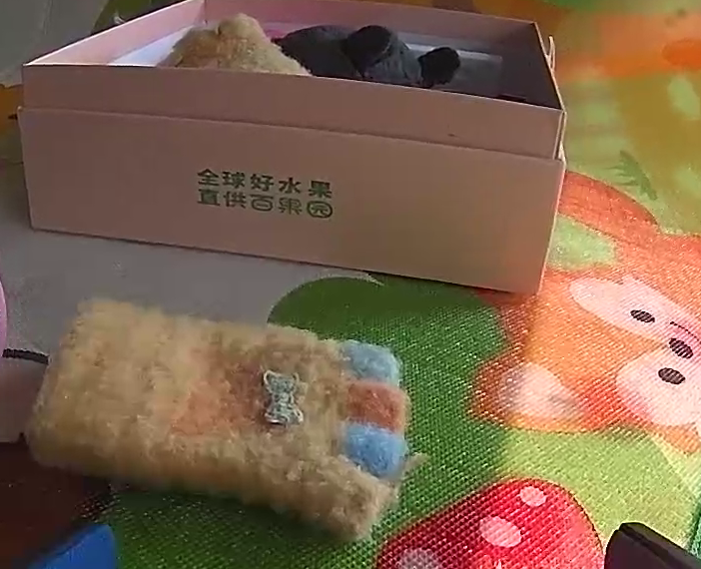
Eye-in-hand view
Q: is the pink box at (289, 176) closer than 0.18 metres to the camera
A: no
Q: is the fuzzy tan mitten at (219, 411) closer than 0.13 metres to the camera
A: no
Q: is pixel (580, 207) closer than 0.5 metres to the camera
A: yes
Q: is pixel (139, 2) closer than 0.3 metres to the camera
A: no
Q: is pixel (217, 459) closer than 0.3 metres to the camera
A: yes
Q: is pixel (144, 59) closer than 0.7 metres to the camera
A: yes
